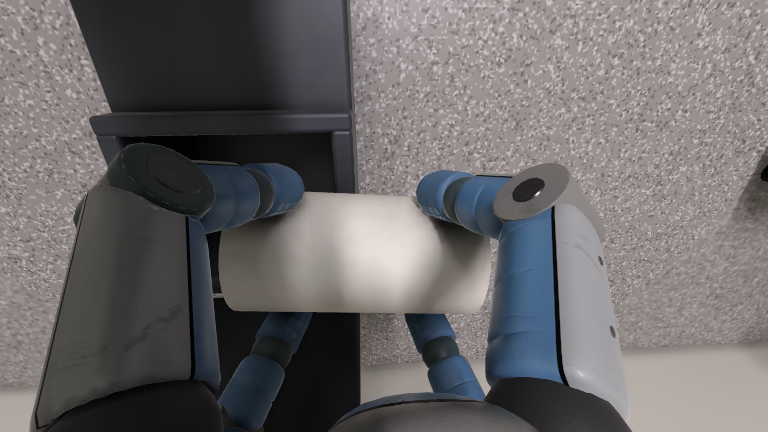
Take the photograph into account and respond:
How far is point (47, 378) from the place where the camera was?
1.66 inches

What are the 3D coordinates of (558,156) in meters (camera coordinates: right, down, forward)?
(0.168, -0.057, 0.292)

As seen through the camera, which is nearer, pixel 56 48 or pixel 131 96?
pixel 131 96

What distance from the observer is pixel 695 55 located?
0.855 feet

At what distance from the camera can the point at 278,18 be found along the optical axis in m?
0.172

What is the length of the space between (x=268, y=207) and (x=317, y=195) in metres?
0.036

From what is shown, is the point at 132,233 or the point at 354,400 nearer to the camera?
the point at 132,233

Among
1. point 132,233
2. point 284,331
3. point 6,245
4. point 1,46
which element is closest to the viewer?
point 132,233

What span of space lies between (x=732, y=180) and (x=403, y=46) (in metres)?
0.367

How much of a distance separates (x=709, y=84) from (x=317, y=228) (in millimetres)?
371

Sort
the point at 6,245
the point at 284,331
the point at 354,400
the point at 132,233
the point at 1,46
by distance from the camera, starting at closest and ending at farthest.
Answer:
the point at 132,233 → the point at 284,331 → the point at 354,400 → the point at 1,46 → the point at 6,245

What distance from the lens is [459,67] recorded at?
253mm

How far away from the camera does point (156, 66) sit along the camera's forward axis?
0.179 m

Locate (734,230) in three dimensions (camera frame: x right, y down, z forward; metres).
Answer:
(0.396, 0.016, 0.343)

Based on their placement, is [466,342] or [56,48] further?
[466,342]

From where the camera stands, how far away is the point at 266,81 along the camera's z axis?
7.31 inches

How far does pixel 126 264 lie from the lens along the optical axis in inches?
2.05

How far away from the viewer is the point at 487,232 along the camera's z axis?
0.096 m

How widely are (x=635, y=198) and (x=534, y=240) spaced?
0.341m

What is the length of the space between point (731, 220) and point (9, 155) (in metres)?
0.712

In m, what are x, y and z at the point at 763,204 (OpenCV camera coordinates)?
(0.413, -0.013, 0.331)

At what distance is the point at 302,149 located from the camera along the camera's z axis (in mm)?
260

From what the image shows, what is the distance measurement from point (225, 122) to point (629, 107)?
333 mm
